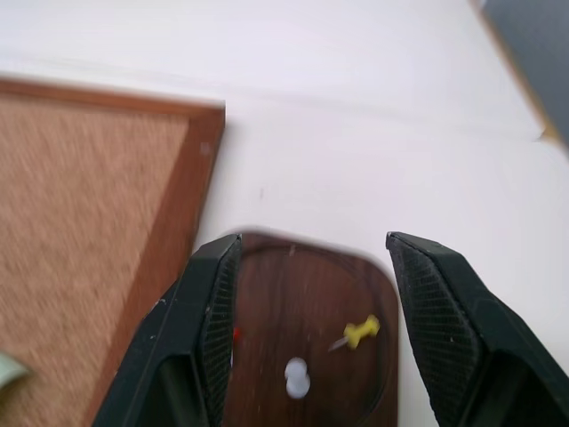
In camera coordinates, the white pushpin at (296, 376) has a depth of 14 cm.
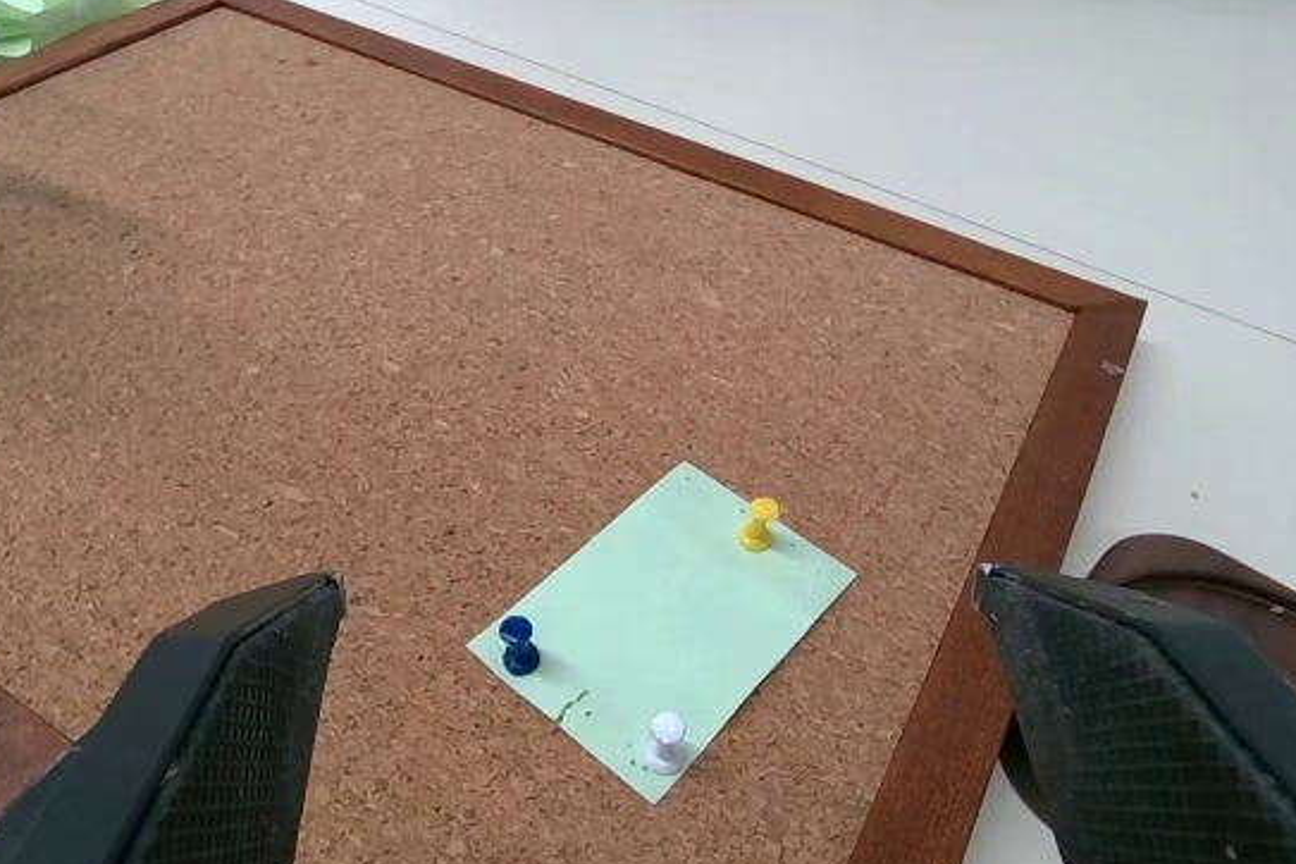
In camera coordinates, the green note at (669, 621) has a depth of 20 cm.
